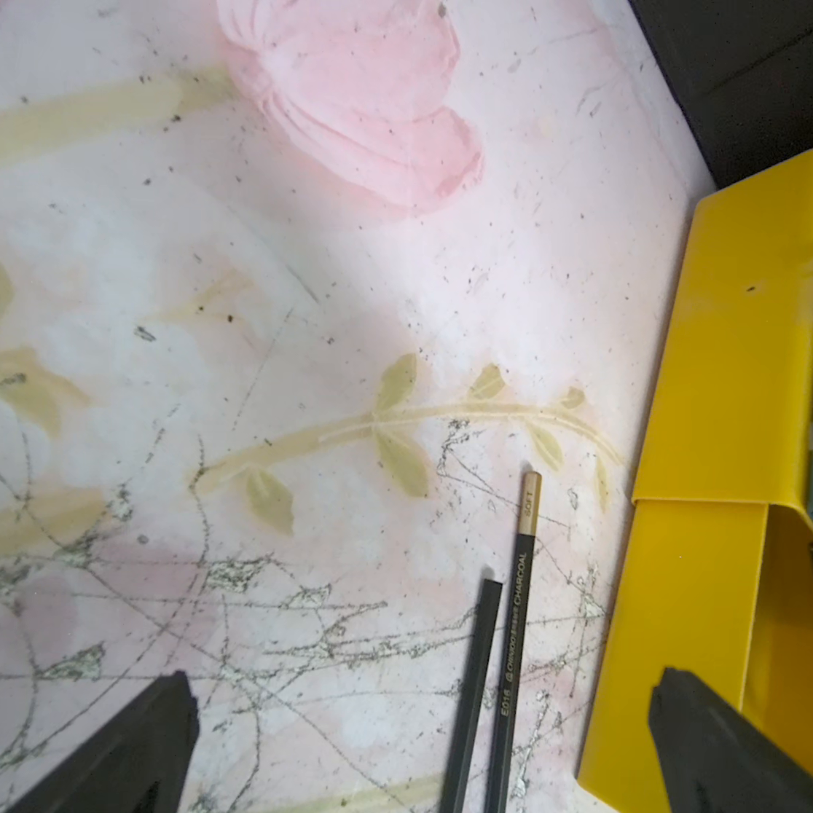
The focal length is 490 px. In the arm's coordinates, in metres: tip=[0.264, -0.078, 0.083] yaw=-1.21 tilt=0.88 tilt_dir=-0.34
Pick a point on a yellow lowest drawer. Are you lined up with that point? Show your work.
Yellow lowest drawer: at (718, 611)
Spot straight below the gripper: (289, 637)
Error right in the picture ≈ 0.161 m
Error up in the picture ≈ -0.004 m
Picture right, in the arm's axes = (cos(yaw), sin(yaw)) = (cos(-1.21), sin(-1.21)) = (0.353, -0.936)
Picture up, in the arm's axes = (-sin(yaw), cos(yaw)) = (0.936, 0.353)
Move = error right × picture right + error up × picture up = 0.161 × (0.353, -0.936) + (-0.004) × (0.936, 0.353) = (0.053, -0.152) m
Target = tip + move = (0.264, -0.078) + (0.053, -0.152) = (0.317, -0.230) m
Distance to move = √(0.053² + (-0.152)²) = 0.161 m
Lined up (within 0.02 m)? 0.161 ≥ 0.02, so no
